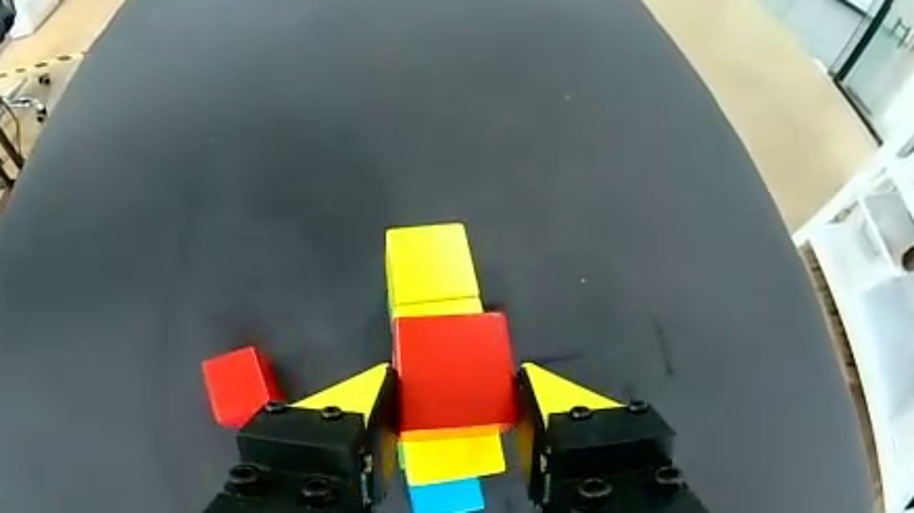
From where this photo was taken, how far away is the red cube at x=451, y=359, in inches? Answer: It's about 4.1 in away.
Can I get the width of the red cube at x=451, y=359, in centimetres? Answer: Somewhere near 2.9 cm.
